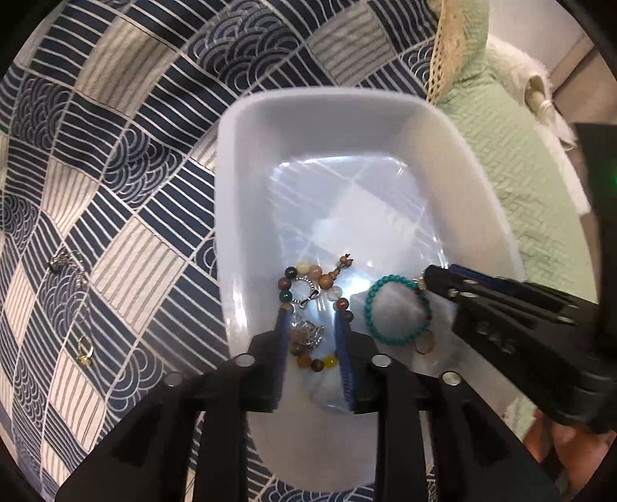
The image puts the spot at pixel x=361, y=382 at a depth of 7.0 cm.
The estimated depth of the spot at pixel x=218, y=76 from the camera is 14.3 cm.
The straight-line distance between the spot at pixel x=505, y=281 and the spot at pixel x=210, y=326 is 21.2 cm.
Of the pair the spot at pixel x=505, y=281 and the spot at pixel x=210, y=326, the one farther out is the spot at pixel x=210, y=326.
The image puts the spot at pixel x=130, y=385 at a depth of 12.9 cm.
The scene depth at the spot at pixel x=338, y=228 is 20.4 cm.
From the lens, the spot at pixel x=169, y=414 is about 4.9 cm away.
